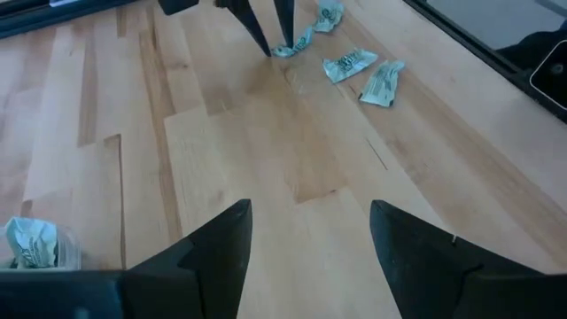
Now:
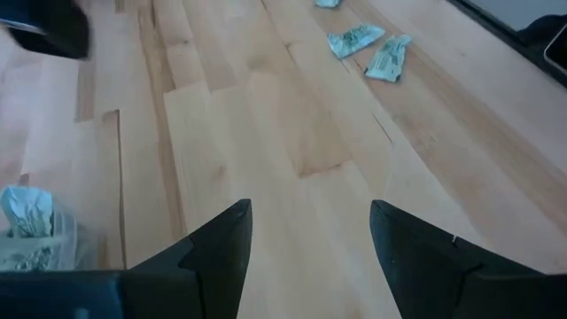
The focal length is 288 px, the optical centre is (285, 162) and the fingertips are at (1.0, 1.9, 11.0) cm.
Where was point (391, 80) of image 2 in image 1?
[385, 106]
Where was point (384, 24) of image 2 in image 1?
[377, 49]
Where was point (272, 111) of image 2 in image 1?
[269, 136]
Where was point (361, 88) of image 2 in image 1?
[355, 113]
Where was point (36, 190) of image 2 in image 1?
[41, 222]
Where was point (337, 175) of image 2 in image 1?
[333, 200]
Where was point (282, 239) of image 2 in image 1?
[279, 264]
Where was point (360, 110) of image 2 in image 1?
[354, 135]
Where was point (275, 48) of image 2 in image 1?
[272, 73]
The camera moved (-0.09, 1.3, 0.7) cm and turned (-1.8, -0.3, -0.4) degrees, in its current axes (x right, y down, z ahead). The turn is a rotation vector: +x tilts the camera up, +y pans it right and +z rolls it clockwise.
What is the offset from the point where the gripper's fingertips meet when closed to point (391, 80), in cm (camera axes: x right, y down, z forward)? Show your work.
Match in image 1: (385, 106)
Lens distortion: small
With the camera's turn undone = (385, 106) rotated by (1.8, 0.3, 0.4) degrees = (388, 97)
Shift in y = 97 - 80 = 17 px
Pixels from centre = 97 - 162 = -65 px
Depth = (focal length · move down - pixels from centre · move ahead) / shift = (288 · 1.3 - (-65) · 0.7) / 17 = (374.4 - (-45.5)) / 17 = 419.9 / 17 = 24.7 cm
Right of the camera = (x - centre x) · depth / focal length = (391 - 285) · 24.7 / 288 = 9.1 cm
Down from the camera = (y - centre y) · depth / focal length = (80 - 162) · 24.7 / 288 = -7.0 cm
Offset = (right, down, depth) - fingertips = (9.1, -7.0, 24.7) - (1.0, 1.9, 11.0) = (8.1, -8.9, 13.7) cm
If I closed now, would that point be between the fingertips? no
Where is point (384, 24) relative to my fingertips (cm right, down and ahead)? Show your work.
Match in image 1: (377, 49)
Lens distortion: small
With the camera's turn undone = (377, 49) rotated by (1.8, 0.3, 0.4) degrees = (381, 39)
Shift in y = 39 - 24 = 15 px
Pixels from centre = 39 - 162 = -123 px
Depth = (focal length · move down - pixels from centre · move ahead) / shift = (288 · 1.3 - (-123) · 0.7) / 15 = (374.4 - (-86.1)) / 15 = 460.5 / 15 = 30.7 cm
Right of the camera = (x - centre x) · depth / focal length = (384 - 285) · 30.7 / 288 = 10.6 cm
Down from the camera = (y - centre y) · depth / focal length = (24 - 162) · 30.7 / 288 = -14.7 cm
Offset = (right, down, depth) - fingertips = (10.6, -14.7, 30.7) - (1.0, 1.9, 11.0) = (9.6, -16.6, 19.7) cm
If I closed now, would that point be between the fingertips? no
